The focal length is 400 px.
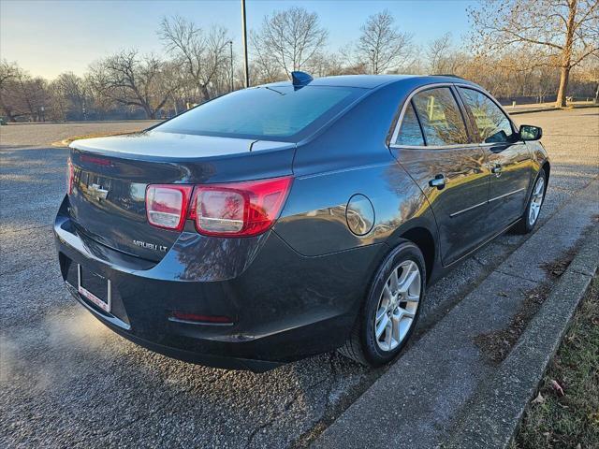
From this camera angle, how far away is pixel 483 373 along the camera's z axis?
2.21 m

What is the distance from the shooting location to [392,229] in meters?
2.10

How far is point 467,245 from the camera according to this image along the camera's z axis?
3.05 meters

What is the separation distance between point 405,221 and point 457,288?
140 centimetres

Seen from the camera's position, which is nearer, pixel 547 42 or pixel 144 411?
pixel 144 411

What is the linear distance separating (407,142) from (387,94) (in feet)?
1.03

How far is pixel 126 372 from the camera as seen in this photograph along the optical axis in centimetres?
225

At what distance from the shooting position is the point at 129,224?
1.77 meters

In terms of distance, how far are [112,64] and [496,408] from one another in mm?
70462

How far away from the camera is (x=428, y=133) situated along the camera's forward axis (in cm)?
260

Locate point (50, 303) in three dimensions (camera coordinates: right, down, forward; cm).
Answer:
(-189, 60, 303)

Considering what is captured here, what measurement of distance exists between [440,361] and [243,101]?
212 centimetres

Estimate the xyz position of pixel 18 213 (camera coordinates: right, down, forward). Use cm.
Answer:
(-383, -15, 543)

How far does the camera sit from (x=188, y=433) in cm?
183

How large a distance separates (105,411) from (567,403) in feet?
7.44

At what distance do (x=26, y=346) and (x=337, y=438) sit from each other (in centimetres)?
202

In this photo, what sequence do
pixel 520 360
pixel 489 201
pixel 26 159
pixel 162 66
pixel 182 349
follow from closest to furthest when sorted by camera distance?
pixel 182 349, pixel 520 360, pixel 489 201, pixel 26 159, pixel 162 66

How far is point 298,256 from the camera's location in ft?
5.60

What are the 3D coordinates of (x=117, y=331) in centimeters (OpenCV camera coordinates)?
(-88, 52, 194)

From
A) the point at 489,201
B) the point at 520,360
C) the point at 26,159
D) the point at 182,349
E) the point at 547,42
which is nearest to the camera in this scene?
the point at 182,349

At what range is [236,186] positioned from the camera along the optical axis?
5.18ft

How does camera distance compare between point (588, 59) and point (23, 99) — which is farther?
point (23, 99)

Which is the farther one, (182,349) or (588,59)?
(588,59)
